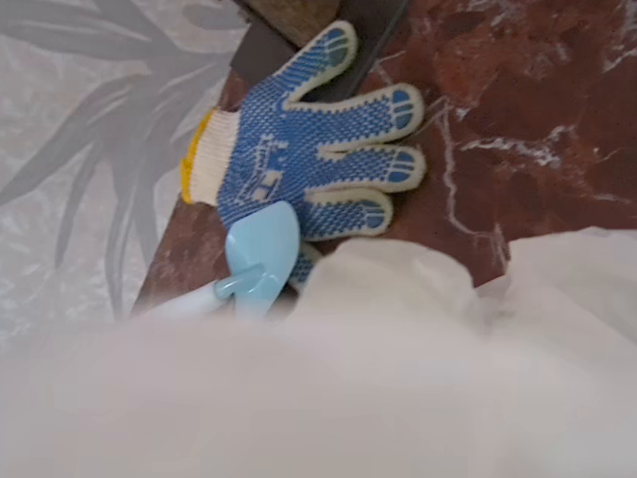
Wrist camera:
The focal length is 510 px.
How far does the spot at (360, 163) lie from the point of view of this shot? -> ~30.5 cm.
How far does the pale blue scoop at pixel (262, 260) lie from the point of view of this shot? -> ~35.1 cm.
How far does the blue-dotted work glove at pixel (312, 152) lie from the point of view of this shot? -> ~34.8 cm.
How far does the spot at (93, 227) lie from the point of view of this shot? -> ~51.4 cm.
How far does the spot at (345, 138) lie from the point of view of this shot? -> ~33.0 cm.
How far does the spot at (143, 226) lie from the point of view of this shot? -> ~54.0 cm.
